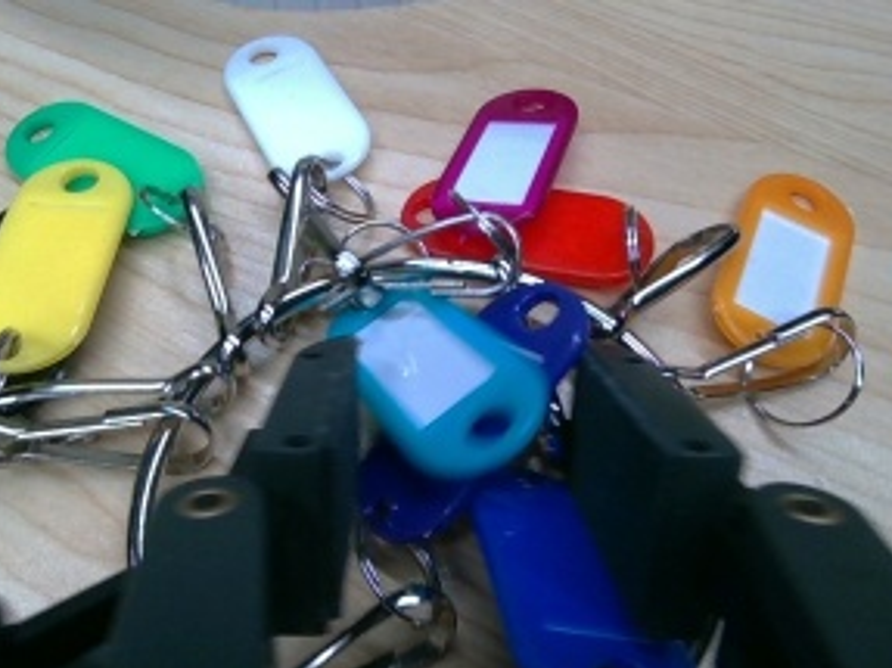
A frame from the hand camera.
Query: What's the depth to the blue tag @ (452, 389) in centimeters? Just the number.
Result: 9.3
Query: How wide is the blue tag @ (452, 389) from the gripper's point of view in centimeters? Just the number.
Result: 2.0
